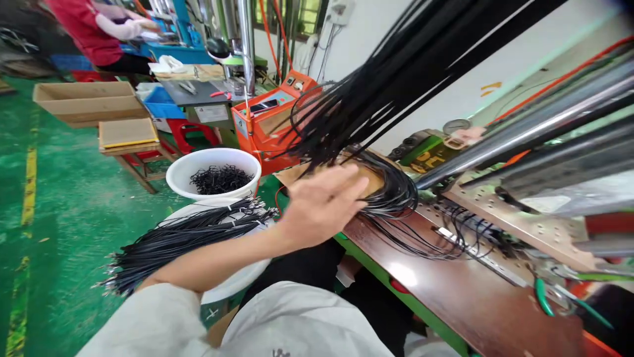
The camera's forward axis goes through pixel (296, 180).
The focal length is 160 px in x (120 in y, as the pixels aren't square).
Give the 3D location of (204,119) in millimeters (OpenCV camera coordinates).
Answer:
(-492, -431, 830)

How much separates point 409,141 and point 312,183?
556 millimetres

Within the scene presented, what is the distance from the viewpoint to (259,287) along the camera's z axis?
41.9 centimetres

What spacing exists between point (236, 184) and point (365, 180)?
37.58 inches

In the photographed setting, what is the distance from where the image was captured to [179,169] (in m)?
0.90

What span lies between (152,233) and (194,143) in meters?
1.48

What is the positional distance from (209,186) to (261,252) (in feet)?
3.04

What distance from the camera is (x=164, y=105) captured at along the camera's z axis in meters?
1.11

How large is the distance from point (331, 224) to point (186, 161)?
1112 millimetres

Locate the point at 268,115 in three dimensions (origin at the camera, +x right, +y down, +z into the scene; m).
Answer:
(-0.146, -0.445, 0.804)

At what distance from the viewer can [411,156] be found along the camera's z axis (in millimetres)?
598

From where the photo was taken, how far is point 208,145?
170.8 cm

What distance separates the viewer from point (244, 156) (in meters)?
1.14

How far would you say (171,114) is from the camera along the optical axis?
1.18 m

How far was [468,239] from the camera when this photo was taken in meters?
0.41

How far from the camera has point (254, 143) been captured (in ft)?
2.98

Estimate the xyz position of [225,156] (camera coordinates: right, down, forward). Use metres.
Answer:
(-0.510, -0.227, 1.116)
